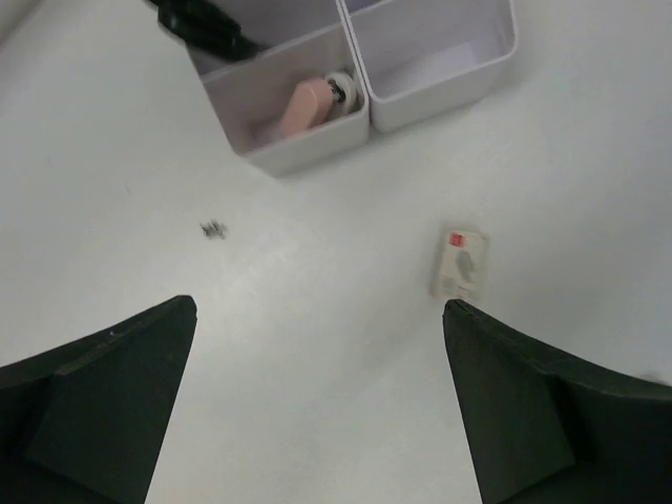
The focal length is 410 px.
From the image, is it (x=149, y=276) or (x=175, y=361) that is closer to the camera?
(x=175, y=361)

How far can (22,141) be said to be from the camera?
0.36 metres

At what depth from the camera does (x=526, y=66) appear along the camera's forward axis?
30.8 cm

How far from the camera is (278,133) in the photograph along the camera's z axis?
328mm

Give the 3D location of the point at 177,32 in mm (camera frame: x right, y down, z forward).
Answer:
(-74, -109, 196)

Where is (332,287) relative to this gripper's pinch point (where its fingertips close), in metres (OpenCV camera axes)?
(0.006, 0.006, 0.178)

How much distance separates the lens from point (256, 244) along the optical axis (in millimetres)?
335

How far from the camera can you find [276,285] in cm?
33.3

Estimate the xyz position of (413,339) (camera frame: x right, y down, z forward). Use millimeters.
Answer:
(63, 63, 320)

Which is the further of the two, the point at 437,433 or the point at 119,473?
the point at 437,433

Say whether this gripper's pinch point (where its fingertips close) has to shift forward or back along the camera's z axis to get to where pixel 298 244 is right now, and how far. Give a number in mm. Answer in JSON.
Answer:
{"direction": "forward", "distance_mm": 181}

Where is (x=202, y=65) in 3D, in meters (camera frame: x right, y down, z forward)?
(-0.077, -0.114, 0.241)

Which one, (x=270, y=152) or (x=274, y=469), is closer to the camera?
(x=270, y=152)

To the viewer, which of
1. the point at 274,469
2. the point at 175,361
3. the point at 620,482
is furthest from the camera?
the point at 274,469

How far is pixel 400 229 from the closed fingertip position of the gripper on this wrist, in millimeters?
185

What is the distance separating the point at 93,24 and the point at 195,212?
0.19 metres

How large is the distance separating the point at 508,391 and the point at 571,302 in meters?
0.25

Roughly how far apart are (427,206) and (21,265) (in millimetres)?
356

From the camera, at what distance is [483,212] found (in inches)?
12.32

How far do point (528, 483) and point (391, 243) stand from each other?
244 mm

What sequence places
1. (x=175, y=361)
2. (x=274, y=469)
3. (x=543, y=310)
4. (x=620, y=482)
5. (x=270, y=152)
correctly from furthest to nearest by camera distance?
(x=274, y=469), (x=543, y=310), (x=270, y=152), (x=175, y=361), (x=620, y=482)

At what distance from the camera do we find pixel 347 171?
32.6cm

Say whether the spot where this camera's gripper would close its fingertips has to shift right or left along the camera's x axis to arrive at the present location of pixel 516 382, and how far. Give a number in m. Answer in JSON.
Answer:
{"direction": "right", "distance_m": 0.046}

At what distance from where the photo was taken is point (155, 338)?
118 mm

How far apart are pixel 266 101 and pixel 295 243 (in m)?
0.11

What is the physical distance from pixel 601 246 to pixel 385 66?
0.689ft

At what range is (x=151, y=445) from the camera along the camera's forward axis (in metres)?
0.12
